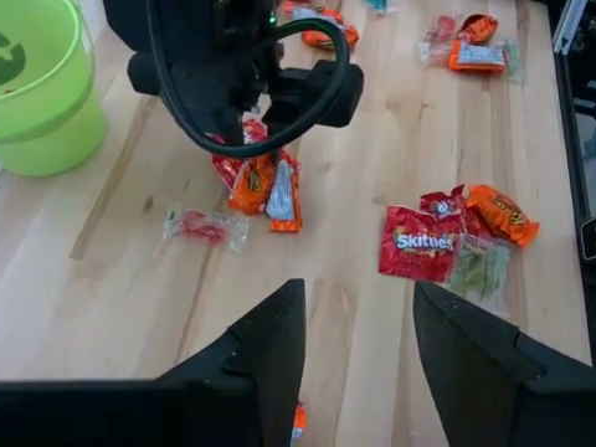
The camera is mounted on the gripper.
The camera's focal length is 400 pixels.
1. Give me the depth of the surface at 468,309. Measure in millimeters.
84 millimeters
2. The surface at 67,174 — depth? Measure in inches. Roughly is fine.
16 inches
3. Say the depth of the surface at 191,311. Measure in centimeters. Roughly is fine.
36 centimeters
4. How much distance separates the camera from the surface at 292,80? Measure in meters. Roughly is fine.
0.32 meters
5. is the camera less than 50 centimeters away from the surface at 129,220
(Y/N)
Y
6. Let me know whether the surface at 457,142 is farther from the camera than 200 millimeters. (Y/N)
Y
